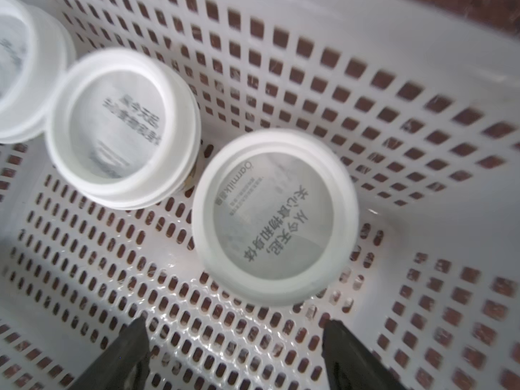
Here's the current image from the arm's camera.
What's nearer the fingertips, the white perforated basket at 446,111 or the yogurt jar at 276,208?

It's the yogurt jar that's closer.

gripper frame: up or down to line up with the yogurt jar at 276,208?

Go up.

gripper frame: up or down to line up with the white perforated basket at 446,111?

Shift up.

